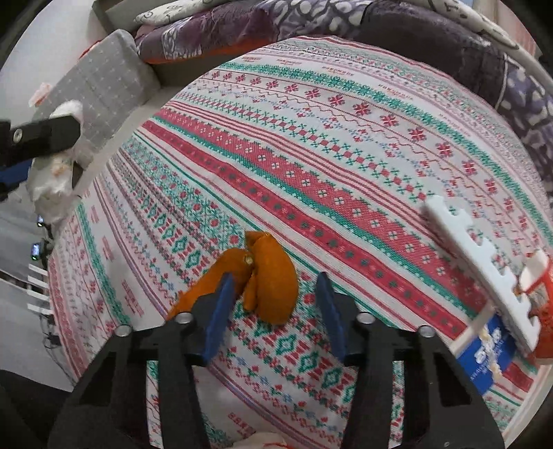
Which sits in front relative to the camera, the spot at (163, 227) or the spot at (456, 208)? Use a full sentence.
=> In the depth comparison of the spot at (163, 227) and the spot at (456, 208), the closer one is the spot at (456, 208).
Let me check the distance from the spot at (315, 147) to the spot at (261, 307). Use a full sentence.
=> The estimated distance from the spot at (261, 307) to the spot at (315, 147) is 12.8 centimeters.
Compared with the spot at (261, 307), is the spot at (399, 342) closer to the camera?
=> Yep.
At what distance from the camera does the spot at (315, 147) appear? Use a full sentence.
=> From where the picture was taken, the spot at (315, 147) is about 16.6 centimeters away.
